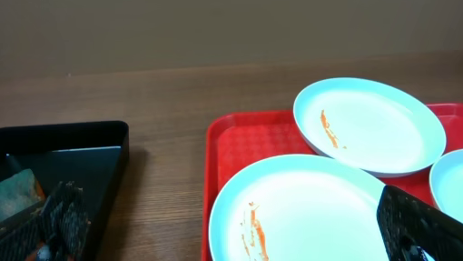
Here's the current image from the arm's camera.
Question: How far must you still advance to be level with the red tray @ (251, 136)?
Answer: Approx. 10.4 inches.

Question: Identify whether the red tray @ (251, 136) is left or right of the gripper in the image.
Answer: Right.

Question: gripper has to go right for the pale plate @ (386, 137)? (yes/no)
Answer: Yes.

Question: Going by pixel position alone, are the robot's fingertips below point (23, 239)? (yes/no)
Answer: No.

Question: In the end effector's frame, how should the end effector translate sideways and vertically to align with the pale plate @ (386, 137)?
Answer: Right by 7.9 inches / down by 5.5 inches.

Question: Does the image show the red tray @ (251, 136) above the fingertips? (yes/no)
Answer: Yes.

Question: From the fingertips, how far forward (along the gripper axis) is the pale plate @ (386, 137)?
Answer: Approx. 9.8 inches.

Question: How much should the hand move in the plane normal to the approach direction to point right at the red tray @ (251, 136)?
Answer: Right by 1.0 inches / down by 5.9 inches.

